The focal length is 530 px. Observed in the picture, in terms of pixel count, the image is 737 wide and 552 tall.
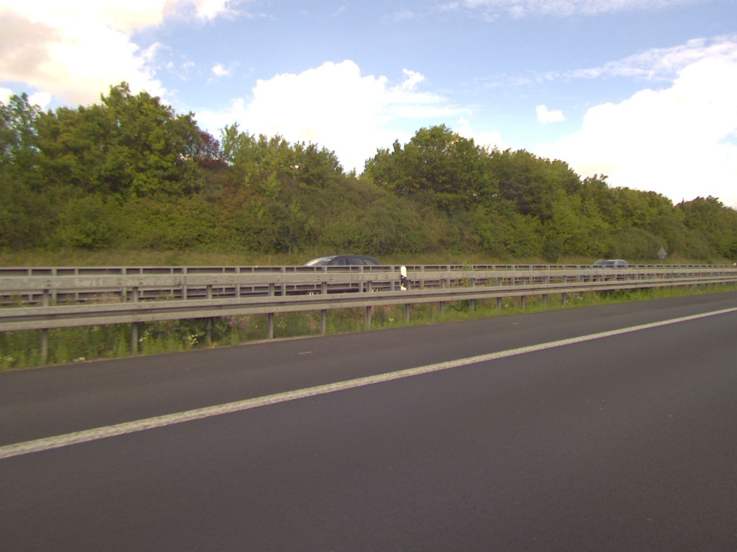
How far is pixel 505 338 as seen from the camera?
9.94 meters

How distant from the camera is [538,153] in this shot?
75736mm

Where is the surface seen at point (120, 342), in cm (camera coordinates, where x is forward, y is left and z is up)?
(866, 410, -105)

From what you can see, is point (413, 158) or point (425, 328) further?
point (413, 158)

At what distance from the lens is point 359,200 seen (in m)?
47.0

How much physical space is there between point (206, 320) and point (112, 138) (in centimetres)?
3146

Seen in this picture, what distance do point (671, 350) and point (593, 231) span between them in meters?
62.6

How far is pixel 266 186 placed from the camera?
4112 cm

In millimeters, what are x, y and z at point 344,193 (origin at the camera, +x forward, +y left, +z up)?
(47208, 2176, 7152)

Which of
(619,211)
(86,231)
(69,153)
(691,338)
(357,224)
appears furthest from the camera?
(619,211)

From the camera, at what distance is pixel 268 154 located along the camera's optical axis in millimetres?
44920

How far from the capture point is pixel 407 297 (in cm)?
1262

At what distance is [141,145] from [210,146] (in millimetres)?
5279

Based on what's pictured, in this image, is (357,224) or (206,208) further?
(357,224)

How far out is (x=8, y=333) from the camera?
8718 mm

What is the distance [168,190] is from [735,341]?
34483 millimetres

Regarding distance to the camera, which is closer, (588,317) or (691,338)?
(691,338)

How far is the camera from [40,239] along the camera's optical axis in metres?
31.3

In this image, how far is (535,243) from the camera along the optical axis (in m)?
58.5

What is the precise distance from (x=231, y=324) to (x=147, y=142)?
30323 mm

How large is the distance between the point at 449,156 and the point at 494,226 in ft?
27.0

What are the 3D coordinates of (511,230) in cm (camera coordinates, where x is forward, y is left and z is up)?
(5586, -1504, 470)

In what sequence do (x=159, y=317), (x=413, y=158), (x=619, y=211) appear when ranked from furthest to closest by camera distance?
(x=619, y=211), (x=413, y=158), (x=159, y=317)
